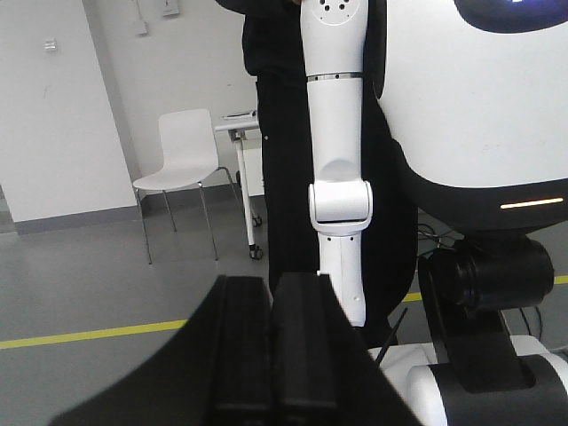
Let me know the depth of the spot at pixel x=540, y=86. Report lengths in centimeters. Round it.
54cm
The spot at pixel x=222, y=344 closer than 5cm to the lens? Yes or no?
No
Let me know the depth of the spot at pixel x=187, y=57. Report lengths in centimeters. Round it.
343cm
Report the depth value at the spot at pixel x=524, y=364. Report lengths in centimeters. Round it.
85cm
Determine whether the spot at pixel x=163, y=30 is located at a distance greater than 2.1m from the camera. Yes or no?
Yes
